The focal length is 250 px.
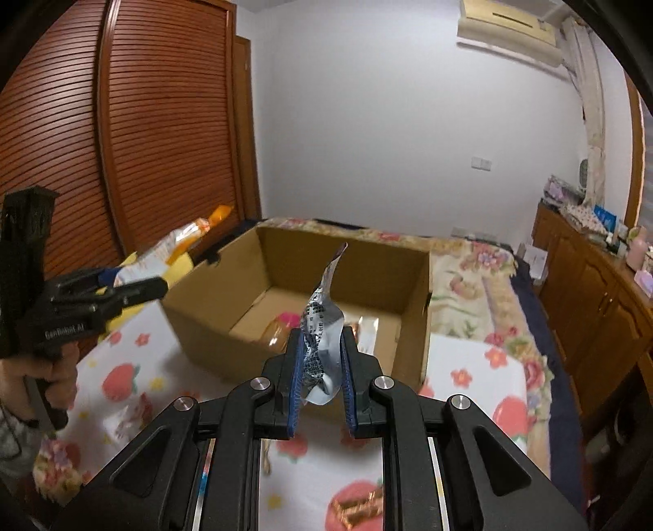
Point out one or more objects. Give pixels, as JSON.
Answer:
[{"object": "grey sleeve cuff", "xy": [16, 445]}]

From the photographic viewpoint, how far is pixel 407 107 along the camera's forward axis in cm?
153.1

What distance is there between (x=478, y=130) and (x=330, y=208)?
4.789ft

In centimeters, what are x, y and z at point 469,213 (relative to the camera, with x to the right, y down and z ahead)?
(123.0, -47.2, 176.2)

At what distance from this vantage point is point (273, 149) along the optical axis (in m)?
2.095

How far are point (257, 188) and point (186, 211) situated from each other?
1.401 m

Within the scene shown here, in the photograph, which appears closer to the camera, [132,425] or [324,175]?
[132,425]

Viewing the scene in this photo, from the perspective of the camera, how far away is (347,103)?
166.8 cm

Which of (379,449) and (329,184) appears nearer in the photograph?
(379,449)

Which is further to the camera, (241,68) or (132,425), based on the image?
(241,68)

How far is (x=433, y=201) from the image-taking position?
1.843 metres

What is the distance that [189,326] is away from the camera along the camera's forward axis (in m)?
0.254

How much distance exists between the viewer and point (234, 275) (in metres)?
0.398

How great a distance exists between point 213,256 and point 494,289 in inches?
41.56

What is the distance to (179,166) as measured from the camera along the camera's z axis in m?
0.862

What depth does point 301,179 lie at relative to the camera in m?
2.160

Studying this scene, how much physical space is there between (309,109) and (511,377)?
85.70 inches

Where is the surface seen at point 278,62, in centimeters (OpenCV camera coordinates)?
(-36.2, -181.9, 161.6)
